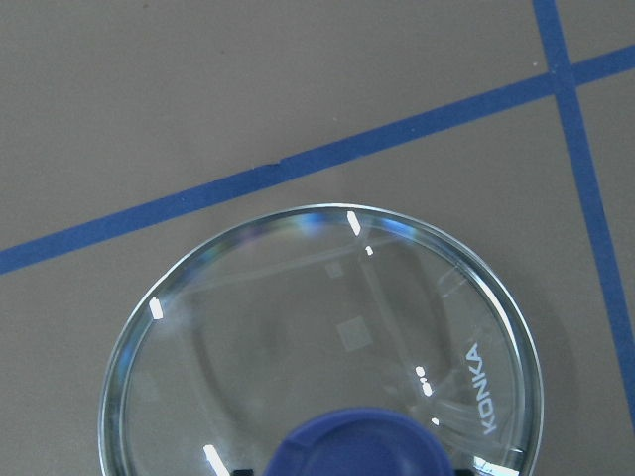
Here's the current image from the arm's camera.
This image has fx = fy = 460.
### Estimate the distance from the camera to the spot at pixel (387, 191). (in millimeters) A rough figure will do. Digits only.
211

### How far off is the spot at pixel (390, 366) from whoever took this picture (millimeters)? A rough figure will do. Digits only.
213

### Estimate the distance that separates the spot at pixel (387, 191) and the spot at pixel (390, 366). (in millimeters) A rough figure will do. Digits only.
81

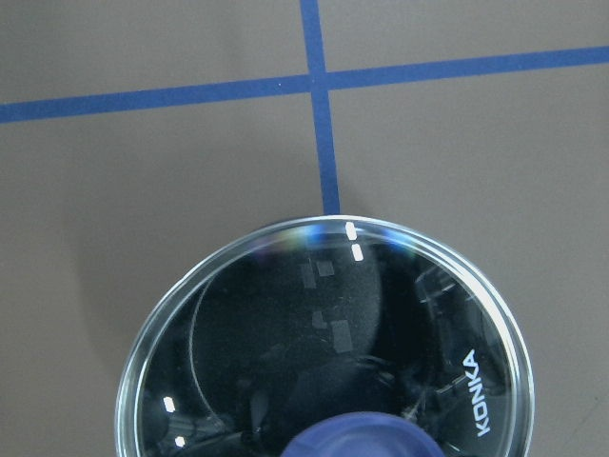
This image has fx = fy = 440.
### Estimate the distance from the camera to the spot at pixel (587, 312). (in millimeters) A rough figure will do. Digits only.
286

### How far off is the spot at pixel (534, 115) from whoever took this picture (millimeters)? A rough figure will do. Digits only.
267

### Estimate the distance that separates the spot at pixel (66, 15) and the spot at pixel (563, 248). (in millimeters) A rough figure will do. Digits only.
323

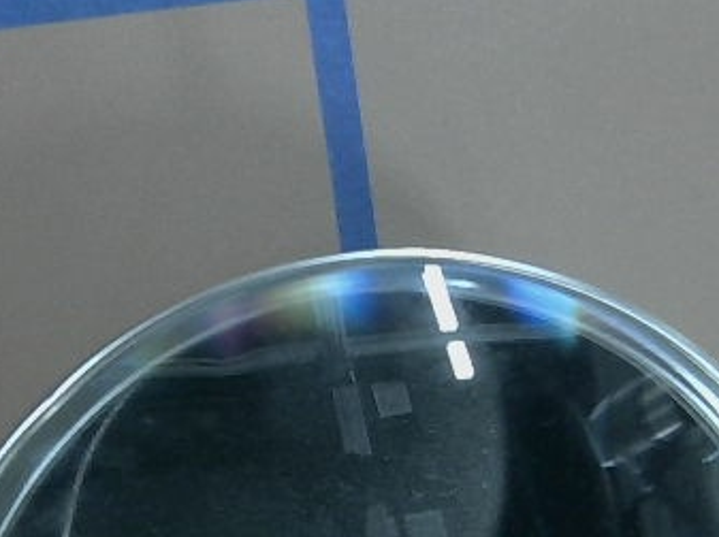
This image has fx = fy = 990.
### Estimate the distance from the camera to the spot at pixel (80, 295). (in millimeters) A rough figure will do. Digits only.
256

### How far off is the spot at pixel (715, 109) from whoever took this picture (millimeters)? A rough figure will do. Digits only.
271

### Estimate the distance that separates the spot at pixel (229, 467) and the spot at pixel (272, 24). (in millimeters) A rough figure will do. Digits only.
113

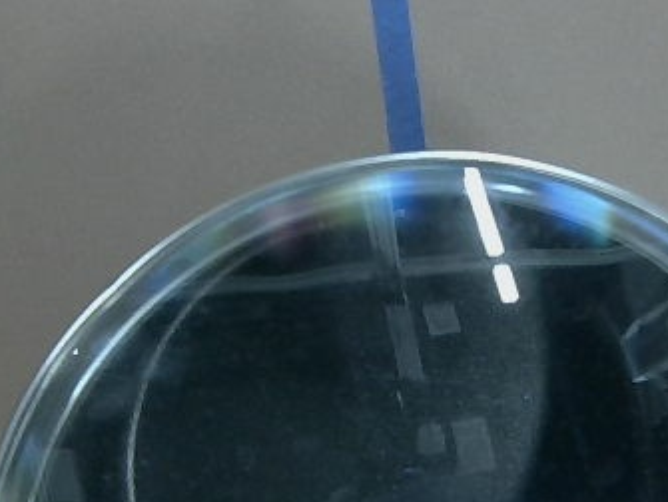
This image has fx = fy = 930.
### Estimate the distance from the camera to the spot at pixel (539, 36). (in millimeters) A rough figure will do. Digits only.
259

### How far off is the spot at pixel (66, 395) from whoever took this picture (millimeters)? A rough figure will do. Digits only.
208

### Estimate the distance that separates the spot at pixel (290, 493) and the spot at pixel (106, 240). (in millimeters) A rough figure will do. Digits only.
86

